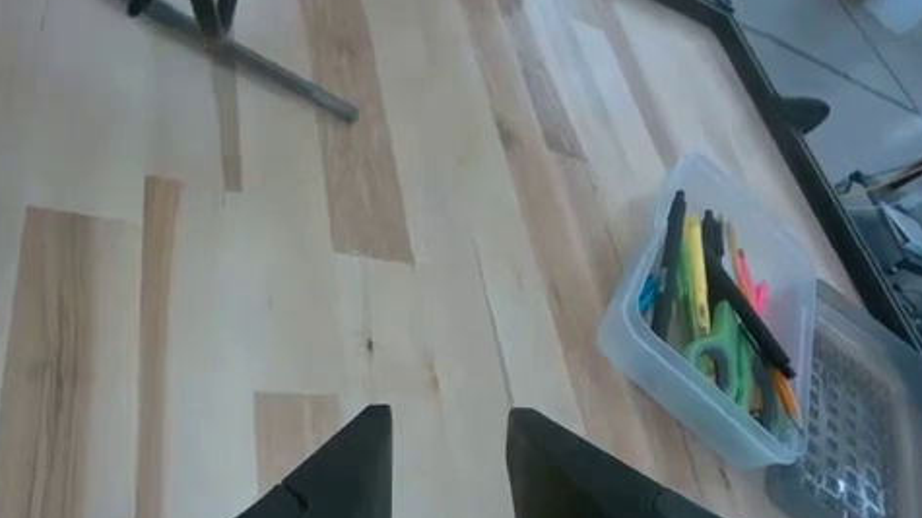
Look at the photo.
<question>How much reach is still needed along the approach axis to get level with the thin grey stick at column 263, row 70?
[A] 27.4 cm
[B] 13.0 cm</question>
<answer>A</answer>
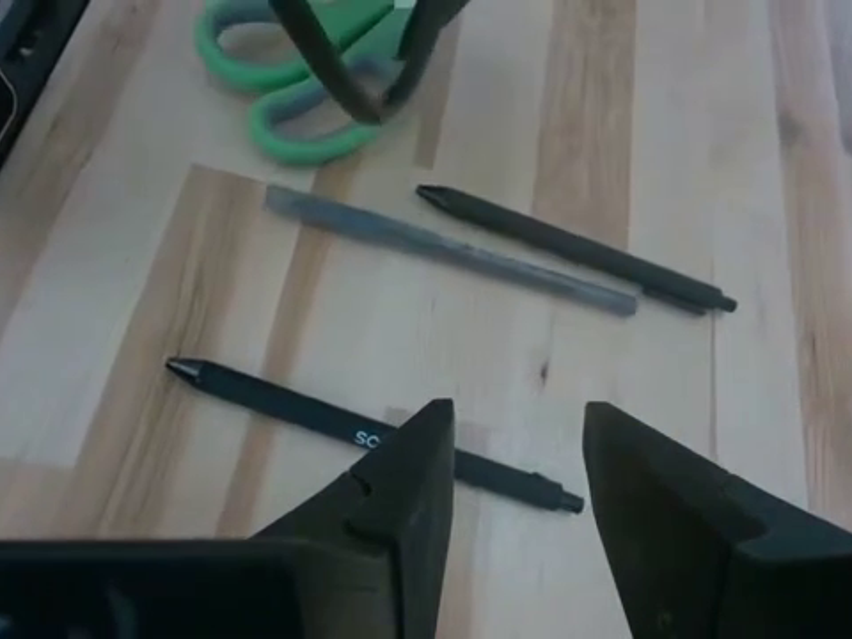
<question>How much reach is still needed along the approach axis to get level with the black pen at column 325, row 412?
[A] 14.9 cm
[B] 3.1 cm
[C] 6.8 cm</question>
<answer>C</answer>
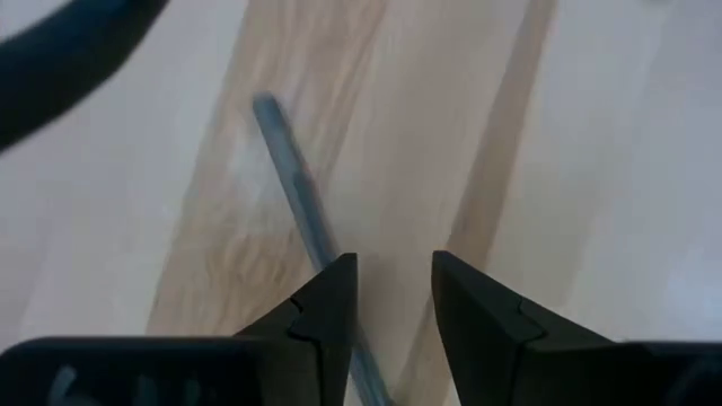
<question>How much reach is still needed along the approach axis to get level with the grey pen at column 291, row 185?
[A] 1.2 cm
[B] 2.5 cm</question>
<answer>B</answer>
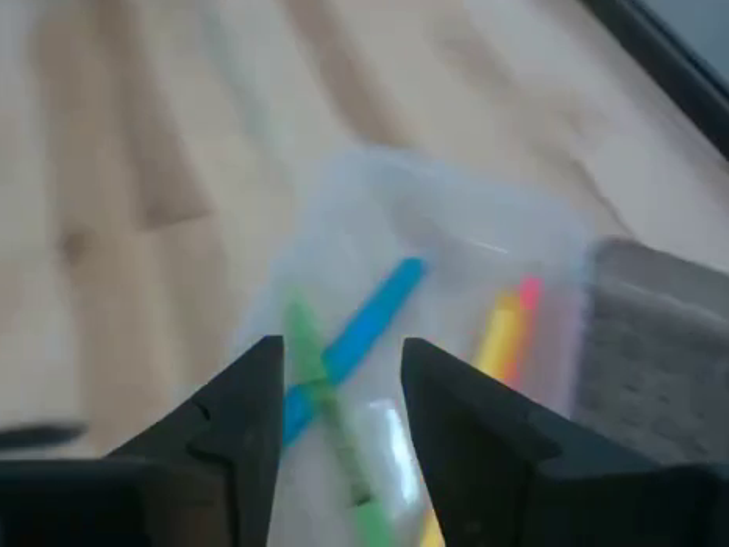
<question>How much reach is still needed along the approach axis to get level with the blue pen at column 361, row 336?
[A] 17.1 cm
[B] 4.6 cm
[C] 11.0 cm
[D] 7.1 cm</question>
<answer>C</answer>
